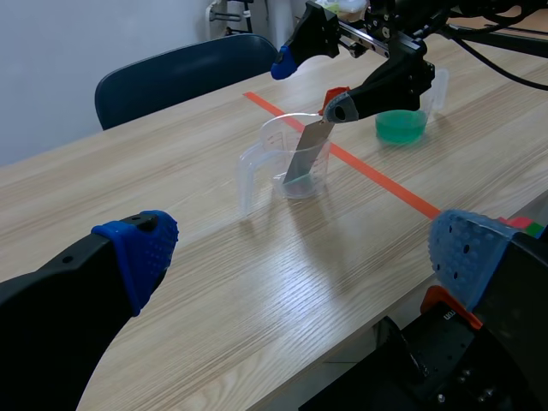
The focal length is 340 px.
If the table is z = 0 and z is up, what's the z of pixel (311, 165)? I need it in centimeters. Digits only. 5.4
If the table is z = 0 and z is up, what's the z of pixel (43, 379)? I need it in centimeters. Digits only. 23.6
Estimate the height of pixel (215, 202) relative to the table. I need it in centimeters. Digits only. 0.0
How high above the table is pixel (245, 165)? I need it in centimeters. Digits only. 6.9
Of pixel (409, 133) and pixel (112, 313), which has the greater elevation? pixel (112, 313)
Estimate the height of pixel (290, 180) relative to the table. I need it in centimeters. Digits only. 3.4
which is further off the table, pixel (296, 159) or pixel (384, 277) pixel (296, 159)
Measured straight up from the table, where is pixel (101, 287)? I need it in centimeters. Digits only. 23.7
